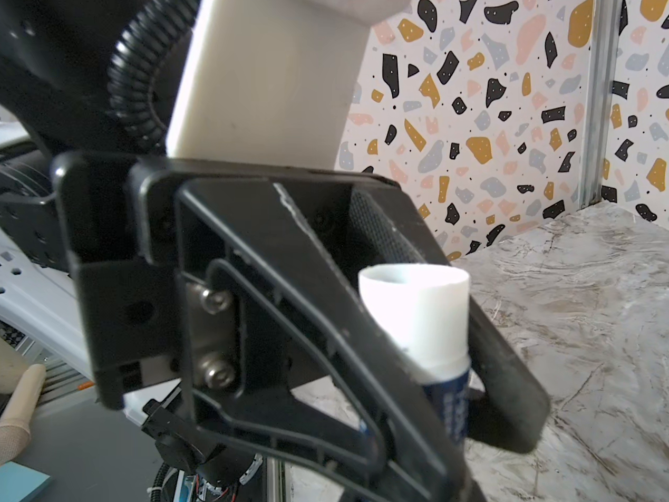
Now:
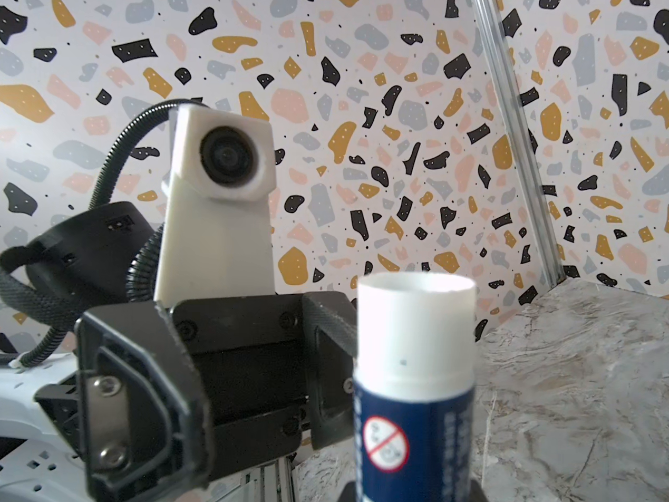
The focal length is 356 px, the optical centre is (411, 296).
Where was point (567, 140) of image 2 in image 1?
[668, 24]
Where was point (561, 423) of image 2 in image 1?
[562, 347]
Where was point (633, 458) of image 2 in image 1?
[628, 398]
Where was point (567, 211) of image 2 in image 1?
[632, 121]
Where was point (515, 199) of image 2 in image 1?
[576, 90]
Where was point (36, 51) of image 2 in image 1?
out of view
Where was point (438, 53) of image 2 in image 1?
out of view
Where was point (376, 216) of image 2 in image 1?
[412, 69]
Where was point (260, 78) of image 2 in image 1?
out of view
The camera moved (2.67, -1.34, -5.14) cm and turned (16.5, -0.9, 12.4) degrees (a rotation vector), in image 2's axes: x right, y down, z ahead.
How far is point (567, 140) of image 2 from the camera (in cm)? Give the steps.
Same point in image 1: (668, 24)
Lens distortion: small, but non-square pixels can throw off triangulation
Depth by eye ~ 69.7 cm
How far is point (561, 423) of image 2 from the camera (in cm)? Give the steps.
Same point in image 1: (562, 347)
Lens distortion: small, but non-square pixels can throw off triangulation
Depth by eye ~ 50.6 cm
